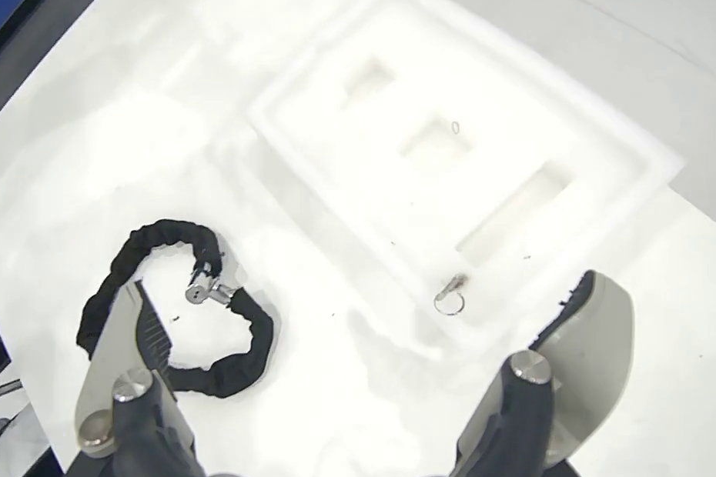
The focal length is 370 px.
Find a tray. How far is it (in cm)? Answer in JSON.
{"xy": [329, 61], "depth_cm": 34.3}
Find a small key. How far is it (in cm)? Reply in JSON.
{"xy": [448, 293], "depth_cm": 26.9}
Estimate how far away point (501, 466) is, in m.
0.065
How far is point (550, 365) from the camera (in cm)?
8.0
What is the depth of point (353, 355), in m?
0.315
